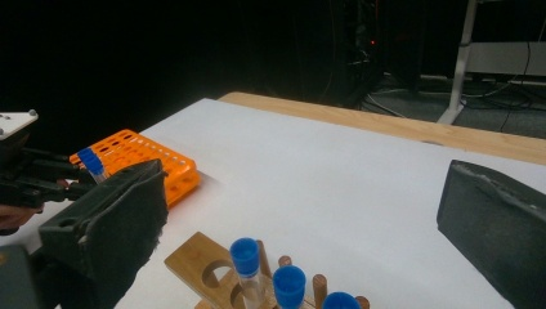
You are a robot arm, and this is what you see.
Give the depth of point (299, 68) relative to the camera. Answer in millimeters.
1644

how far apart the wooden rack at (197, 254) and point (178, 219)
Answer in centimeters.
17.8

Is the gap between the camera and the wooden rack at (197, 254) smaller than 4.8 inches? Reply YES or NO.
NO

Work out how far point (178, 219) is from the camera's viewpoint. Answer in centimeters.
37.5

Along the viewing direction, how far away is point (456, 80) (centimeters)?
148.3

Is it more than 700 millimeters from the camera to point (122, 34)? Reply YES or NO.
YES

